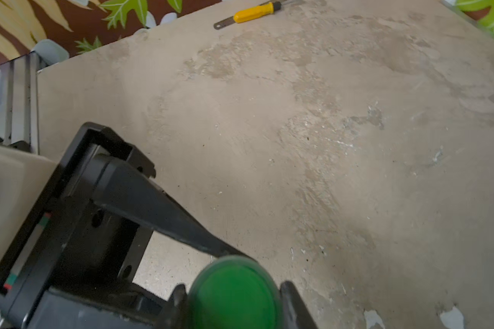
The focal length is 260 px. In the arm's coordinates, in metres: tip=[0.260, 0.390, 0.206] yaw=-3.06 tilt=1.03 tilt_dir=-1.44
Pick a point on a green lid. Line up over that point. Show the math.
Green lid: at (235, 313)
Where the gripper would land: (232, 298)
Error right in the image ≈ 0.002 m
Error up in the image ≈ -0.005 m
Image right, in the arm's axes = (cos(yaw), sin(yaw)) = (cos(-3.06), sin(-3.06)) = (-0.997, -0.082)
Image up, in the arm's axes = (-sin(yaw), cos(yaw)) = (0.082, -0.997)
Move = error right × image right + error up × image up = 0.002 × (-0.997, -0.082) + (-0.005) × (0.082, -0.997) = (-0.002, 0.005) m
Goal = tip + move = (0.260, 0.390) + (-0.002, 0.005) = (0.258, 0.395) m
Length of the move = √((-0.002)² + 0.005²) = 0.005 m
Lined up to begin with (within 0.02 m)? 0.005 < 0.02, so yes
